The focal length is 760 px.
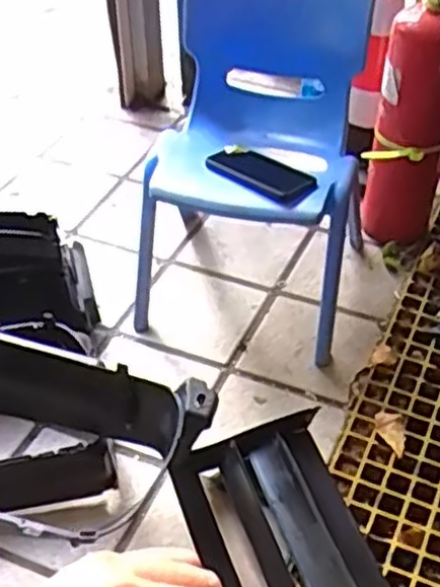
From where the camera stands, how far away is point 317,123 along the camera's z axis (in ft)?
4.149

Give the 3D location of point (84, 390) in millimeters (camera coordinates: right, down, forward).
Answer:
(-172, 124, 959)

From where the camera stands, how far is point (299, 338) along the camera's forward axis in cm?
128.4

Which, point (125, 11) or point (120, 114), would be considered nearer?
point (125, 11)

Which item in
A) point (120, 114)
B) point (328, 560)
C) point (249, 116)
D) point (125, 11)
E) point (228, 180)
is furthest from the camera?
point (120, 114)

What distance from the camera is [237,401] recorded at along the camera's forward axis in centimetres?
118.1

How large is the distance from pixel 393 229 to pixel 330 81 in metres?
0.348

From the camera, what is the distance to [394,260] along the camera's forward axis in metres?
1.442

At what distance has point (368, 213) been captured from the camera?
4.837ft

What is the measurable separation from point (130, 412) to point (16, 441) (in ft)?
0.875

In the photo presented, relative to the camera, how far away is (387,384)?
3.936 feet

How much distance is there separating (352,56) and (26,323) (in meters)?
0.654

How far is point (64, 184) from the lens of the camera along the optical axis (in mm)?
1650

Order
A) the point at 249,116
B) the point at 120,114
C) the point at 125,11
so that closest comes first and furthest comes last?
the point at 249,116 → the point at 125,11 → the point at 120,114

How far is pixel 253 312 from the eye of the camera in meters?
1.335

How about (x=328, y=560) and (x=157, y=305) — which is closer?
(x=328, y=560)

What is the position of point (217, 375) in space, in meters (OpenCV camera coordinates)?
(-0.004, 0.135, 1.228)

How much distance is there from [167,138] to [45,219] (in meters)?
0.237

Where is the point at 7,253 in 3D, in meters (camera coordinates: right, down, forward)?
(-0.324, -0.058, 1.177)

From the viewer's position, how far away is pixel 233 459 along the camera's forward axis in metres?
1.020

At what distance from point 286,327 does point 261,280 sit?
0.149m

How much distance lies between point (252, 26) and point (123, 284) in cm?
52.1

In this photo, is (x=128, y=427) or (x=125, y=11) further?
(x=125, y=11)
